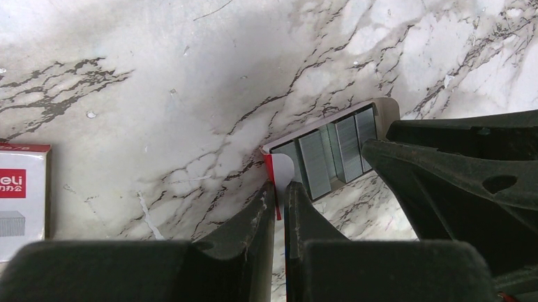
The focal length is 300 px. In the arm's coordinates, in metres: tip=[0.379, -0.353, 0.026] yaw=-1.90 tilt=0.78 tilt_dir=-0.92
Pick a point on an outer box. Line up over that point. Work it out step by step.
Outer box: at (24, 159)
Going straight down, the gripper lands at: (275, 183)
Error right in the picture ~ -0.093 m
Error up in the picture ~ 0.028 m
Picture right, in the arm's axes = (cos(yaw), sin(yaw)) = (cos(-1.90), sin(-1.90)) = (-0.323, -0.946)
Picture up, in the arm's axes = (-sin(yaw), cos(yaw)) = (0.946, -0.323)
Move = error right * picture right + error up * picture up = -0.093 * (-0.323, -0.946) + 0.028 * (0.946, -0.323) = (0.057, 0.079) m
New position = tip + move = (0.379, -0.353) + (0.057, 0.079) = (0.436, -0.274) m
Distance to move = sqrt(0.057**2 + 0.079**2) = 0.097 m
Lined up to begin with (within 0.02 m)? 0.097 >= 0.02, so no
